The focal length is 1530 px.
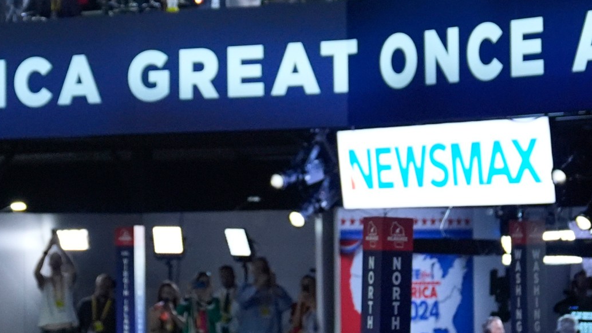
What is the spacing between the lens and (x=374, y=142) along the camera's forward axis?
43.5 ft

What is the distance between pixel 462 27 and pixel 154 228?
7.08 meters

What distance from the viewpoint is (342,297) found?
16.8 meters

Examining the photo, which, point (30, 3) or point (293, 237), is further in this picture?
point (293, 237)

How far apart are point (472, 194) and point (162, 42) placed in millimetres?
3485

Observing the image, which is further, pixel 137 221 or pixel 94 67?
pixel 137 221

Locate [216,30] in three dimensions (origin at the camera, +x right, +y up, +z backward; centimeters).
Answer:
(-72, 123, -1392)

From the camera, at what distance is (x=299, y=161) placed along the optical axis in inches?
619

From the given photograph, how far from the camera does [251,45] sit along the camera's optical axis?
13731 millimetres

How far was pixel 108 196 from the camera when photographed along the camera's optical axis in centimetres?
1928

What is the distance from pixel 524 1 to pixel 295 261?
290 inches

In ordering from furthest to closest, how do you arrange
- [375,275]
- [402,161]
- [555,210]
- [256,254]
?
[256,254]
[555,210]
[402,161]
[375,275]

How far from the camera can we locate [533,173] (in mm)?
12129

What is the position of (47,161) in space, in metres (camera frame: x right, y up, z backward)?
(-3.18, 0.06, -19.58)

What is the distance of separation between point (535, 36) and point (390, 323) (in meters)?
3.90

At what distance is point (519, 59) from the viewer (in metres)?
11.8

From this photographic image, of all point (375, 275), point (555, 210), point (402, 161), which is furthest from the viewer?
point (555, 210)

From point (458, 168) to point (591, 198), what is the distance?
1465mm

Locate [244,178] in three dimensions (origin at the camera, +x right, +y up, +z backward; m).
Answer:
(-0.63, -0.15, -18.73)

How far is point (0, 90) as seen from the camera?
15.0 meters

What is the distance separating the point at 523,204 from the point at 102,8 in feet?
15.2

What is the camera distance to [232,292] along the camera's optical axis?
17.3m

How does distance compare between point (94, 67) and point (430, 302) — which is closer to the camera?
point (94, 67)
